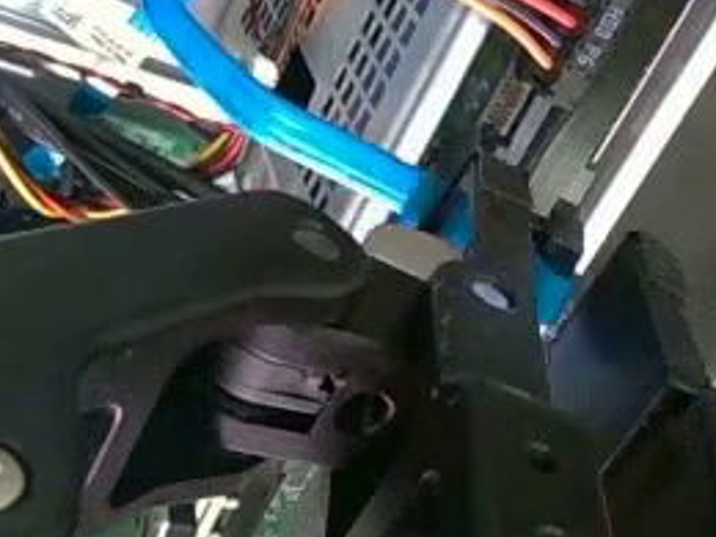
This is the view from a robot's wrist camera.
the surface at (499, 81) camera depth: 19 cm
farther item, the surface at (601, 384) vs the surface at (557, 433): The surface at (601, 384)
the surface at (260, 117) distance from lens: 17 cm
